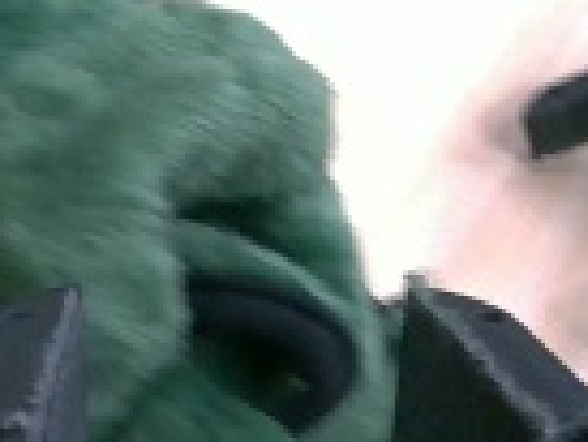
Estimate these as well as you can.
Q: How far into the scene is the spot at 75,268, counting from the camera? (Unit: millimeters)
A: approximately 132 millimeters
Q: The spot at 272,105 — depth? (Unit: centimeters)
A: approximately 16.3 centimeters
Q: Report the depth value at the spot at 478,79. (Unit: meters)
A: approximately 0.331 meters
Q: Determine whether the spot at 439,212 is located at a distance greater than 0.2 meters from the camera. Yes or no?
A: yes
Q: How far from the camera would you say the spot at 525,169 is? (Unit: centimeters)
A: approximately 31.0 centimeters
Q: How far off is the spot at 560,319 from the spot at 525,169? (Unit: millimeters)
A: approximately 58 millimeters
